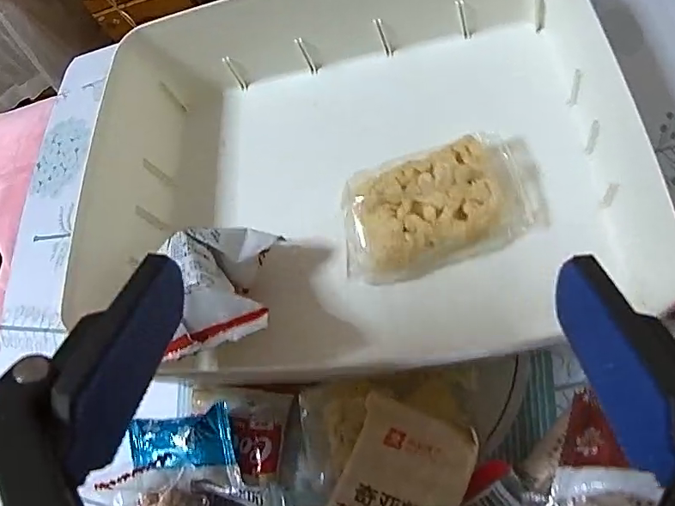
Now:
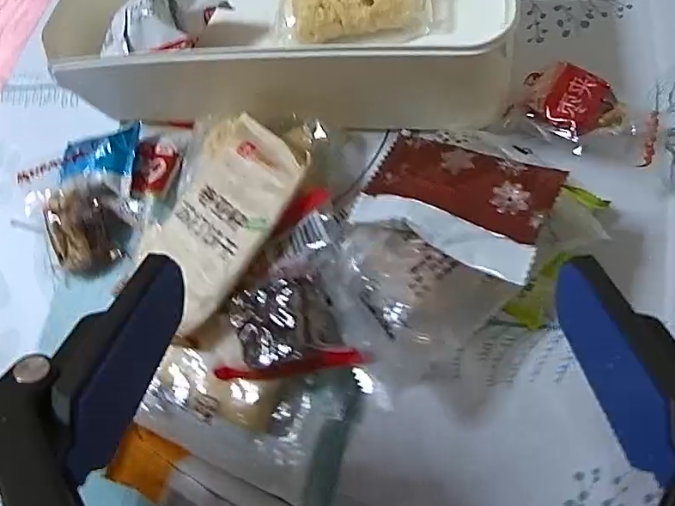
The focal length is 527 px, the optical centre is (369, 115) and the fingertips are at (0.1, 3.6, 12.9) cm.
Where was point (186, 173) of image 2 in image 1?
[303, 451]
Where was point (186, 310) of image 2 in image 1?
out of view
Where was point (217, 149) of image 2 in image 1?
[352, 438]
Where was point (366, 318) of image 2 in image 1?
out of view
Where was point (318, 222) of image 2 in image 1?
[501, 490]
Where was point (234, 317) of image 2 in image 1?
out of view
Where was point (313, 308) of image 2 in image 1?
out of view
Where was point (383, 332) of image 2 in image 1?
out of view
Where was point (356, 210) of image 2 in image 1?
[558, 483]
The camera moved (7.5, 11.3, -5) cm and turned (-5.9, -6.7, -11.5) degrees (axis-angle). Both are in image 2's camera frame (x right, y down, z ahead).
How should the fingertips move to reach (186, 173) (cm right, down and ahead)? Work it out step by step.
Match in image 1: (303, 451)
Lens distortion: too large to triangulate
Depth ≈ 31.4 cm
Right of the camera ≈ -11.4 cm
Down from the camera ≈ 3.6 cm
From the fingertips = (right, down, depth) − fingertips = (-11.4, 3.6, 31.4) − (0.1, 3.6, 12.9) = (-11.5, 0.0, 18.5) cm
Would closing now pinch that exact spot? no
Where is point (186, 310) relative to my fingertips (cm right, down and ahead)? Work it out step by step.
Match in image 1: out of view, so can't triangulate
Depth ≈ 24.2 cm
Right of the camera ≈ -9.2 cm
Down from the camera ≈ 9.8 cm
From the fingertips = (right, down, depth) − fingertips = (-9.2, 9.8, 24.2) − (0.1, 3.6, 12.9) = (-9.3, 6.2, 11.3) cm
Would closing now pinch that exact spot? no
